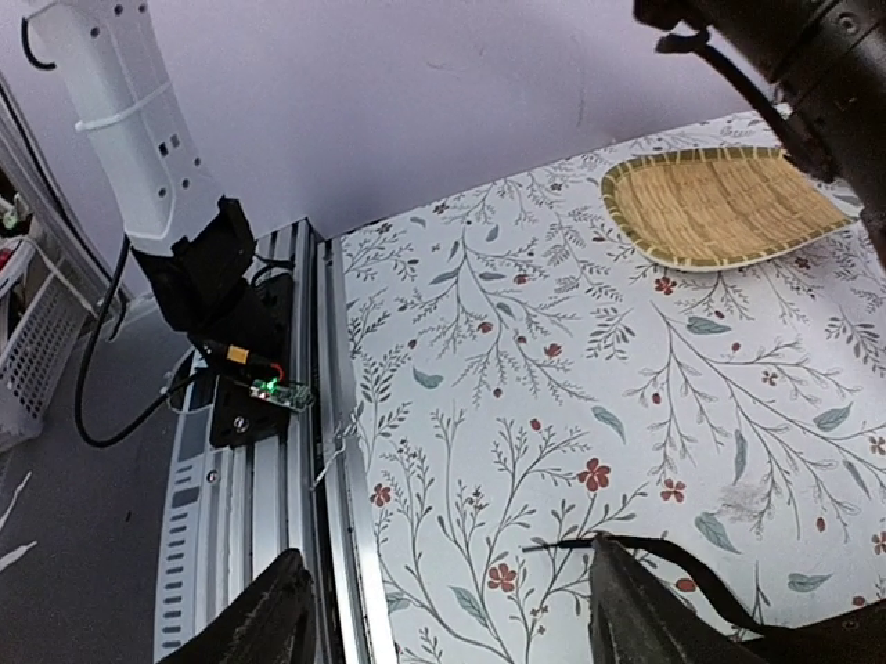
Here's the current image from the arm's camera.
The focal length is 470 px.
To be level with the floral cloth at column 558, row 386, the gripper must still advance 19.1 cm.
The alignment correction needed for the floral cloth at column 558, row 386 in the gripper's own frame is 7.3 cm right and 7.3 cm down.
